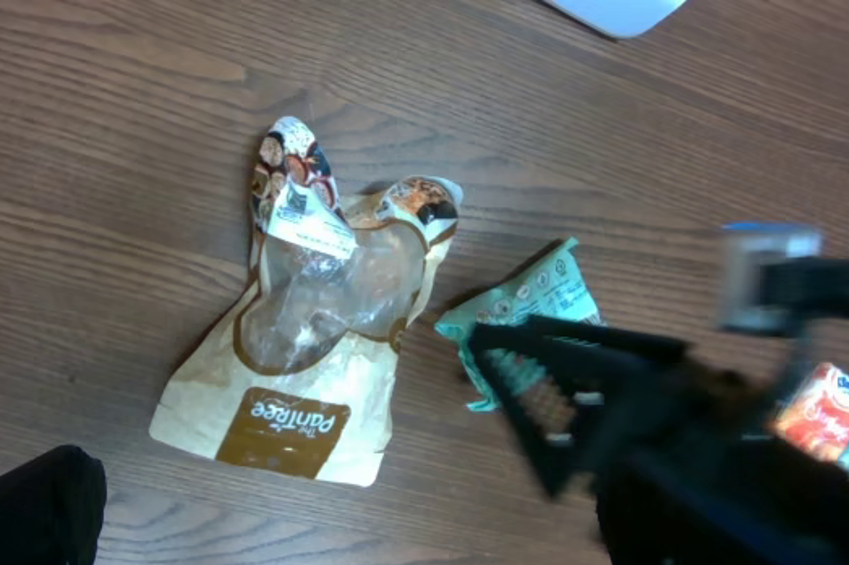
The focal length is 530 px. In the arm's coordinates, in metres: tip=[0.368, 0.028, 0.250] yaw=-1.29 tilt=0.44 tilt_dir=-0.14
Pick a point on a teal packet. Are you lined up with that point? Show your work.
Teal packet: at (545, 292)
Going straight down, the gripper lands at: (274, 329)
Gap right in the image ~ 0.179 m
Gap up in the image ~ 0.022 m
Image right, in the arm's axes = (cos(yaw), sin(yaw)) = (cos(-1.29), sin(-1.29)) = (0.277, -0.961)
Image up, in the arm's axes = (-sin(yaw), cos(yaw)) = (0.961, 0.277)
Move = gap right * image right + gap up * image up = 0.179 * (0.277, -0.961) + 0.022 * (0.961, 0.277) = (0.071, -0.166) m
Goal = tip + move = (0.368, 0.028) + (0.071, -0.166) = (0.439, -0.138) m
Distance to move = sqrt(0.071**2 + (-0.166)**2) = 0.181 m
Lined up (within 0.02 m)? 0.181 >= 0.02, so no
